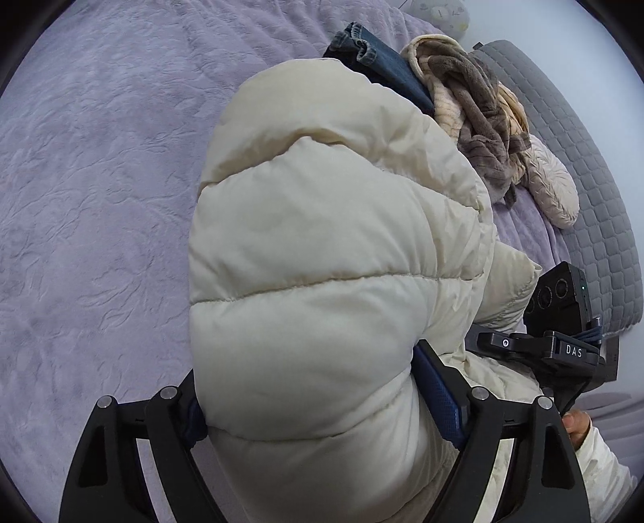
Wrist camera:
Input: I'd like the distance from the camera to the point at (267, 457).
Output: roughly 6.8 centimeters
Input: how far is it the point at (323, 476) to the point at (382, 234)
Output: roughly 8.7 centimeters
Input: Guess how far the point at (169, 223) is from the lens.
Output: roughly 18.0 centimeters
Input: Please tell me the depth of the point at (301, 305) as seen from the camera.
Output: roughly 6.9 centimeters
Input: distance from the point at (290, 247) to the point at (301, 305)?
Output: roughly 1.7 centimeters
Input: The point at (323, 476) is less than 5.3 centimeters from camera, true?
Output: no
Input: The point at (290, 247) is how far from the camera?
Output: roughly 7.0 centimeters
